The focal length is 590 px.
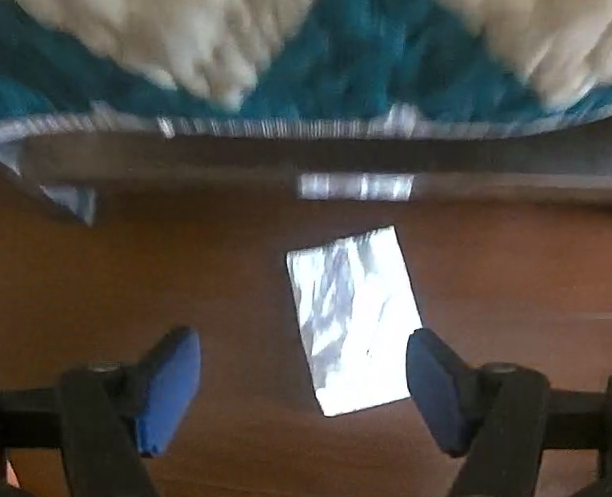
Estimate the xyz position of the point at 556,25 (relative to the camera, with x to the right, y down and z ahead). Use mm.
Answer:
(82, -71, 171)

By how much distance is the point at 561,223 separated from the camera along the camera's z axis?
1.429ft

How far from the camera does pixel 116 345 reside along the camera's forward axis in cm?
47.8

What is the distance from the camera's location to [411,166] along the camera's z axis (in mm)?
361

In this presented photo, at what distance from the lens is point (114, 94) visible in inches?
9.57

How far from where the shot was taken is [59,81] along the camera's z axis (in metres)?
0.237

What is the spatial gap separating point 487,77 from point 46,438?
19.0 centimetres

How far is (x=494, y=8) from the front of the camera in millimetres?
169

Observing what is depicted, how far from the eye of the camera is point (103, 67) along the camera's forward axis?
21.9 cm

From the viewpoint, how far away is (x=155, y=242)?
493 millimetres

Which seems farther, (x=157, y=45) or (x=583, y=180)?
(x=583, y=180)

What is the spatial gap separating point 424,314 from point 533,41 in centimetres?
28.6

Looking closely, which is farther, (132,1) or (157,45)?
(157,45)

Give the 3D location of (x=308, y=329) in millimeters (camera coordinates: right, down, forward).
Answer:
(2, 62, 450)

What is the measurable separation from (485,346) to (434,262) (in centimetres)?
7.6

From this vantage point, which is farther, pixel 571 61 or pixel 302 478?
pixel 302 478

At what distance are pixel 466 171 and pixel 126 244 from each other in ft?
0.969

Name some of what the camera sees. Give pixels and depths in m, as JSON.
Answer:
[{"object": "silver foil wrapper", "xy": [350, 319], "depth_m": 0.446}]
